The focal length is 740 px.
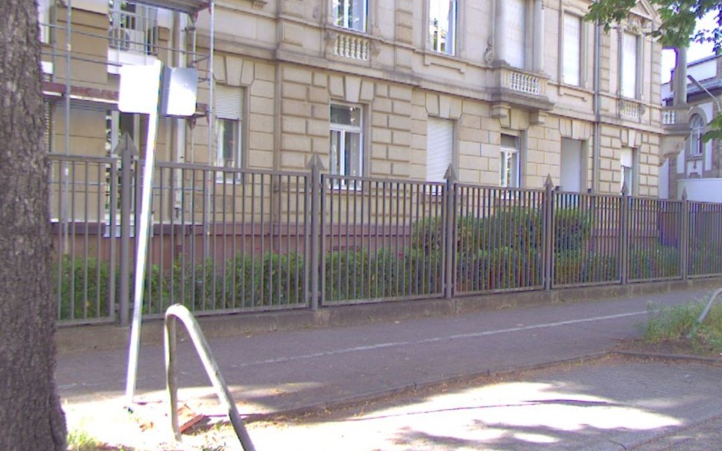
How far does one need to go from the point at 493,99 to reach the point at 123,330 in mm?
14854

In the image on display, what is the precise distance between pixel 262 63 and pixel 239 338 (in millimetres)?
8847

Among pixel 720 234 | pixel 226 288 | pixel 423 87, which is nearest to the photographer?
pixel 226 288

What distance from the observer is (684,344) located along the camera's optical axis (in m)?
8.70

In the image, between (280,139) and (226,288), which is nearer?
(226,288)

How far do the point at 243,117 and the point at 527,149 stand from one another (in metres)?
9.56

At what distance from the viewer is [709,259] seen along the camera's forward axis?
56.4 feet

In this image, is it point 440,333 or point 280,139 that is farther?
point 280,139

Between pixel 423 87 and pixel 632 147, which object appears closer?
pixel 423 87

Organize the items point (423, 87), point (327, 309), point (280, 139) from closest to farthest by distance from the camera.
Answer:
point (327, 309) → point (280, 139) → point (423, 87)

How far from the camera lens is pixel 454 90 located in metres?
19.6

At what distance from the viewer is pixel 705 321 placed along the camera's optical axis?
936 cm

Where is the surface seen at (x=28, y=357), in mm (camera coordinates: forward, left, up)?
(7205, 3142, -1208)

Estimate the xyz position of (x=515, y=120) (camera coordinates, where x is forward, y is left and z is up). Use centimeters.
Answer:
(2142, -451, 293)

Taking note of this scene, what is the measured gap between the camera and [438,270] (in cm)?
1136

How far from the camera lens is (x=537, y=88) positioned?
21613mm

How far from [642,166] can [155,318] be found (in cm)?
2130

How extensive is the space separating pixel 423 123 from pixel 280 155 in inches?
180

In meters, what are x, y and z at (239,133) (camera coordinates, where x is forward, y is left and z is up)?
(16.15, 2.61, 1.91)

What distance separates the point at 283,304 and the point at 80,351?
12.9ft

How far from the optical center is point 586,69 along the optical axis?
77.9ft

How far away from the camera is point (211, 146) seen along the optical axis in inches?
555

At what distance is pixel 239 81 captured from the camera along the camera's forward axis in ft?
51.7
